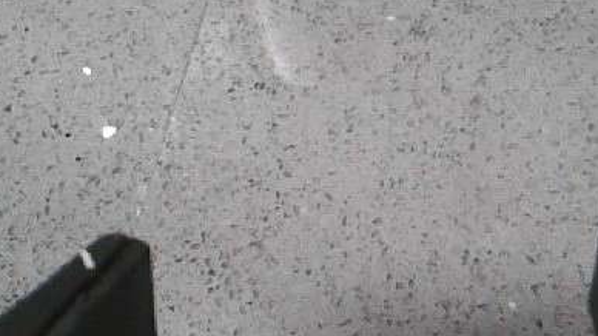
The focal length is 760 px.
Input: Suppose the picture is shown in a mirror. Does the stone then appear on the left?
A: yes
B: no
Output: B: no
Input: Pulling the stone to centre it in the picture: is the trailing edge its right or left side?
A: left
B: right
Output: A: left
